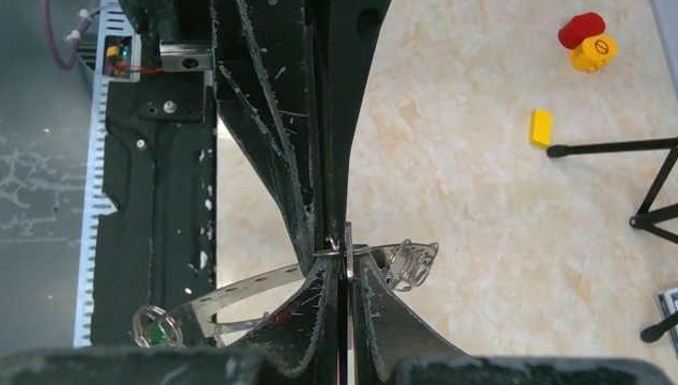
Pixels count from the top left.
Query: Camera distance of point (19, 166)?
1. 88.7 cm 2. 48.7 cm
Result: 2
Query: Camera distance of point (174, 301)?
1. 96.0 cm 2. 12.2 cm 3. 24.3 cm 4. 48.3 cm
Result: 4
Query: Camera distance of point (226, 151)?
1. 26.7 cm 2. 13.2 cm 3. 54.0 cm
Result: 3
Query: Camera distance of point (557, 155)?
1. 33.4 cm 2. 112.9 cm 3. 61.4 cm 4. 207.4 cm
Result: 3
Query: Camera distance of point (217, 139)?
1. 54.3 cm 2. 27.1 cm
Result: 1
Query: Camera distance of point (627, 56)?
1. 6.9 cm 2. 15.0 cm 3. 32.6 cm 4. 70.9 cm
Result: 4
